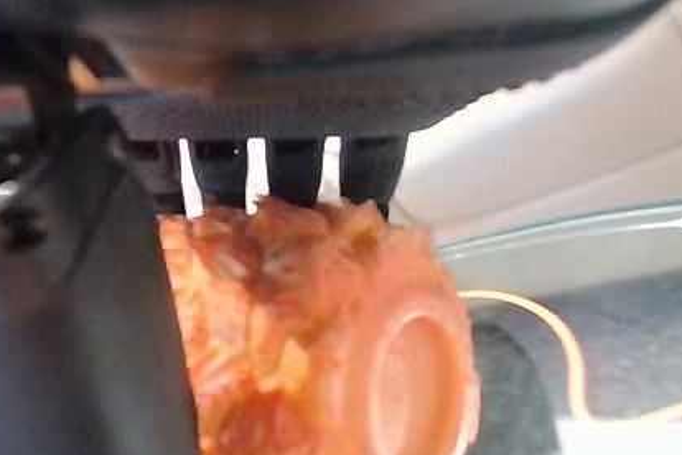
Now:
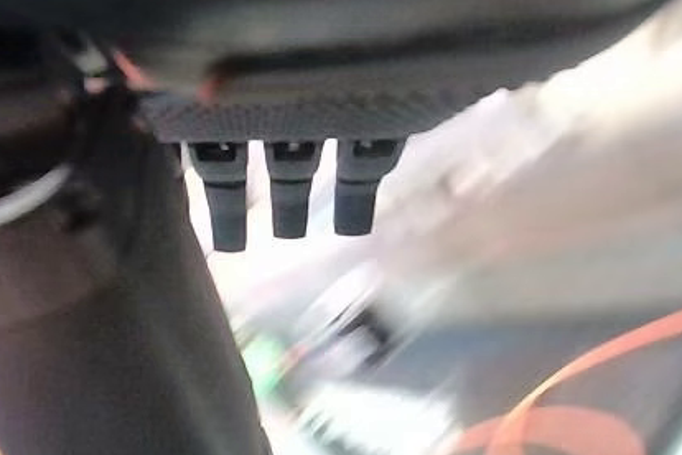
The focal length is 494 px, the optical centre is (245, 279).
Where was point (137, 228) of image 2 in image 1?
on the gripper
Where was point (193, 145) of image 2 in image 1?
on the gripper
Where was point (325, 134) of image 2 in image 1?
on the gripper
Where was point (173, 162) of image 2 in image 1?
on the gripper
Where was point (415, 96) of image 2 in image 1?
on the gripper
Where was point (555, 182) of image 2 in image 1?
hidden
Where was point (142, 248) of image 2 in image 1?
on the gripper
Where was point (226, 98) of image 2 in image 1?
on the gripper
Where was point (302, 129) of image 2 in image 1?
on the gripper
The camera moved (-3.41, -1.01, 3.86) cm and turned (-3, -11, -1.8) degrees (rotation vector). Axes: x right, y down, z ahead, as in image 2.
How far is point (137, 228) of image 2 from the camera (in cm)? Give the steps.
Same point in image 1: it moves with the camera, so can't triangulate
Depth by eye ≈ 6.4 cm
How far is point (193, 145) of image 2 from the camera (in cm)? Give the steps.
Same point in image 1: it moves with the camera, so can't triangulate
Depth by eye ≈ 10.8 cm
